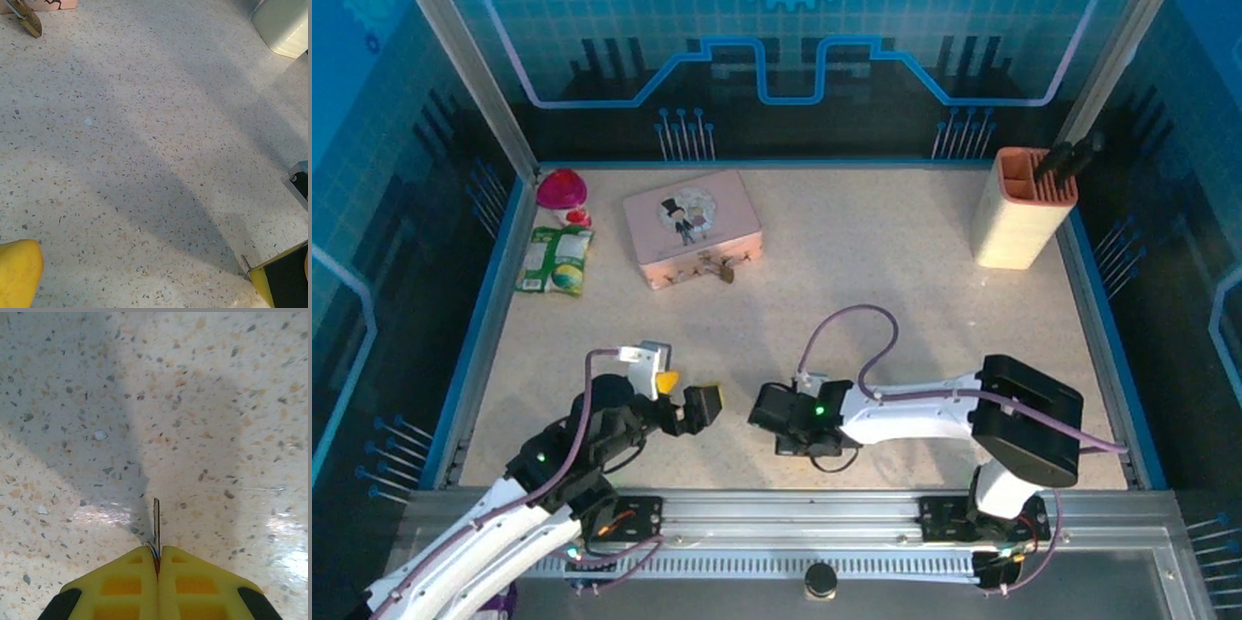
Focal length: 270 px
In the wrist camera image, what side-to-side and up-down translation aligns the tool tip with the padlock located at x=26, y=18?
15.0 centimetres to the left; 7.7 centimetres up
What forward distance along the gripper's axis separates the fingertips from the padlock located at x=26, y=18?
23.1 centimetres
